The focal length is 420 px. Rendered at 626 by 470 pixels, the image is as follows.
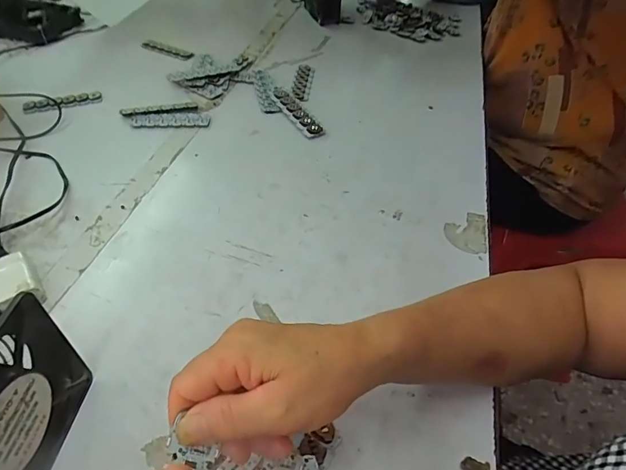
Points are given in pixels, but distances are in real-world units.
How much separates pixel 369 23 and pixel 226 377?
30.76 inches

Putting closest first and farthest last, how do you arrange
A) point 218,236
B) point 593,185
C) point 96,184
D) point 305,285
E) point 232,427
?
1. point 232,427
2. point 305,285
3. point 218,236
4. point 96,184
5. point 593,185

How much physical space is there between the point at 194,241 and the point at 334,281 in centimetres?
14.9

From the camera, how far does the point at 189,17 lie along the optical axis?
83.4 centimetres

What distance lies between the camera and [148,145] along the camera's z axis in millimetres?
528

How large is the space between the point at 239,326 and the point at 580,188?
69.6 centimetres

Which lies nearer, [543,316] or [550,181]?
[543,316]

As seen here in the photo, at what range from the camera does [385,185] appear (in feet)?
1.635

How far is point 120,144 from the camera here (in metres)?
0.528

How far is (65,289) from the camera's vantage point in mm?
371

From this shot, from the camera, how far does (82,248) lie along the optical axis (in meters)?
0.405

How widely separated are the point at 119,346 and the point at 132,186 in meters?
0.211

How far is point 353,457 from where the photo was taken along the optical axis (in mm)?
290

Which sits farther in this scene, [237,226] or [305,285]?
[237,226]

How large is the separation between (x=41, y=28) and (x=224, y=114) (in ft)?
1.331

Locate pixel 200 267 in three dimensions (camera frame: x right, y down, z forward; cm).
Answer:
(-10.9, 3.1, 39.6)

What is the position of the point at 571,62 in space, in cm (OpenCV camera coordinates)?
(37.3, -25.0, 63.3)

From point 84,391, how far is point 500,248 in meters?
0.825

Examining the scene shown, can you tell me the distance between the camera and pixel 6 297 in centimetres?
33.7

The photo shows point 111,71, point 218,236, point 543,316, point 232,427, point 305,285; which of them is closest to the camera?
point 232,427

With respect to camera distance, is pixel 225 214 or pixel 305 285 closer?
pixel 305 285

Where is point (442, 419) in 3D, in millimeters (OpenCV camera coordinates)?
(93, 134, 309)

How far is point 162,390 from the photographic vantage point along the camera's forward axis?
12.22 inches
